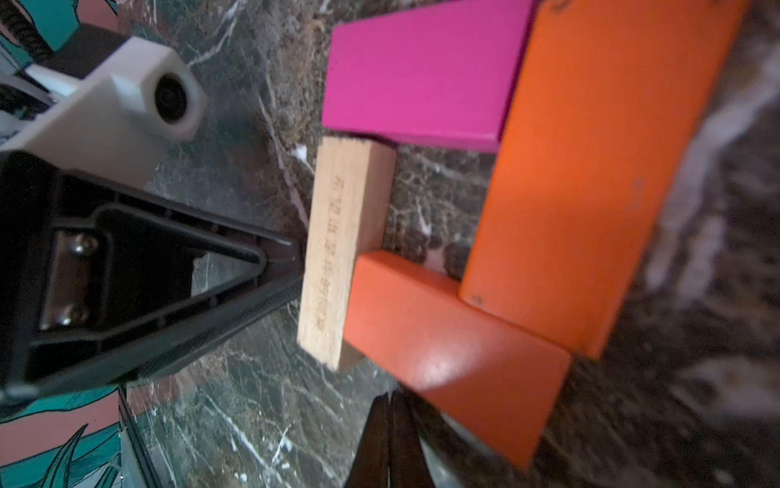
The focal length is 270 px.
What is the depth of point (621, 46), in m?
0.05
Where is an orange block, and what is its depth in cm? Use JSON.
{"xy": [621, 66], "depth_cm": 4.7}
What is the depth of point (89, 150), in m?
0.11
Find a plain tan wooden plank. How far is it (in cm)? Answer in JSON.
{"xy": [356, 163], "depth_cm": 8.5}
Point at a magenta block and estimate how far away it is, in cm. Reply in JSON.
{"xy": [421, 66], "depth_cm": 7.0}
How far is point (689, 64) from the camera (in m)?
0.04
